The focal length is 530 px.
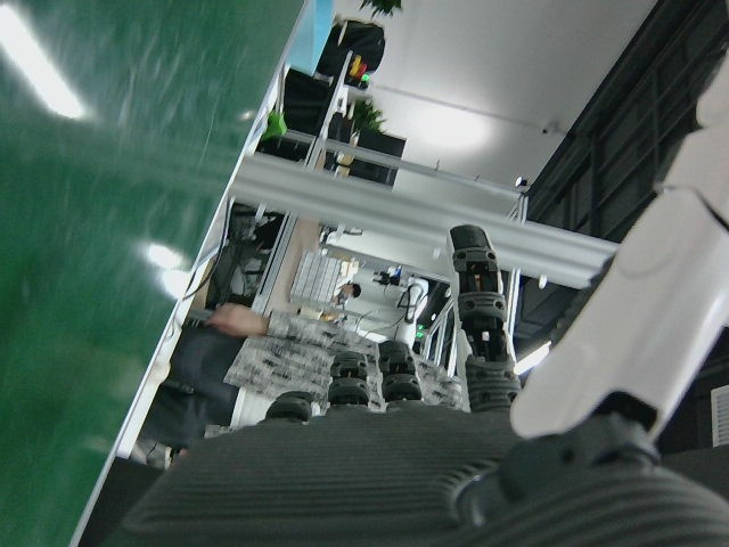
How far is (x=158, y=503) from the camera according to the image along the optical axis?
0.077 m

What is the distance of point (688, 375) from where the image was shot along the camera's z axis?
6.9 cm

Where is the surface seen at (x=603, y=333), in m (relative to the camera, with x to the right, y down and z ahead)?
(0.032, 0.008, 0.072)

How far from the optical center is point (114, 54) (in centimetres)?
21.7

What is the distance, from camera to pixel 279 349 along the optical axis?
1344mm

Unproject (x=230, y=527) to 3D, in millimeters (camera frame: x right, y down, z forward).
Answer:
(-18, 34, 72)

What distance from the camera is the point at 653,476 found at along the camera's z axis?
61 millimetres

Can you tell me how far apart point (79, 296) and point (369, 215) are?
0.424m

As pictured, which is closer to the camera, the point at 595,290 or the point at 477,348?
the point at 595,290

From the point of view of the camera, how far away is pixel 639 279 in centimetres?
7.1

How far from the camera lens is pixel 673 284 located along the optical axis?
6.8 cm

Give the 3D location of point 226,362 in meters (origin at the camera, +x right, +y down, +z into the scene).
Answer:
(-0.344, 0.211, 1.301)

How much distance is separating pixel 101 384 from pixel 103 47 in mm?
174

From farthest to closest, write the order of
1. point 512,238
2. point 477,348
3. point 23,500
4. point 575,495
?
1. point 512,238
2. point 23,500
3. point 477,348
4. point 575,495

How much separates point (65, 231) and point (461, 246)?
0.161 m

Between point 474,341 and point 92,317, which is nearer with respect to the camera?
point 474,341

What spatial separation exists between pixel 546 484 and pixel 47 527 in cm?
28.9

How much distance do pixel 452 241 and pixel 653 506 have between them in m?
0.160

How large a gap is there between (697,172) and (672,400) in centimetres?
3.1

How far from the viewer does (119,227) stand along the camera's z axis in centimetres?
25.6

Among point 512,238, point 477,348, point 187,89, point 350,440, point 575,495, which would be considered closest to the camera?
point 575,495

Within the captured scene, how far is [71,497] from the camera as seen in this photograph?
287mm

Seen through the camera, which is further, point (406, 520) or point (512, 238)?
point (512, 238)
